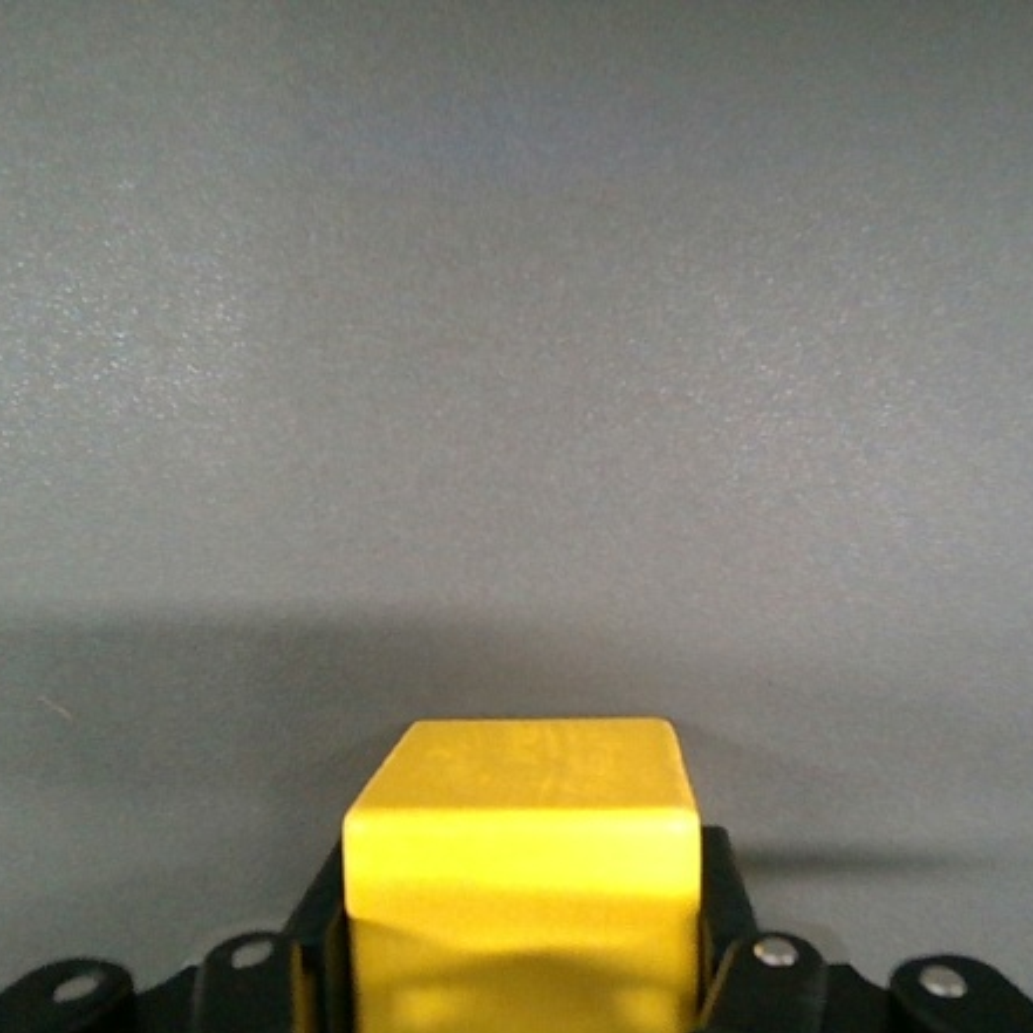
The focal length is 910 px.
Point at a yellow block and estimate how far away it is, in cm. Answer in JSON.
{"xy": [518, 853], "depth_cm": 12.4}
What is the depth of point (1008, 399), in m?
0.173
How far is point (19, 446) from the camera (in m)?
0.168
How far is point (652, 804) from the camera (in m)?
0.127
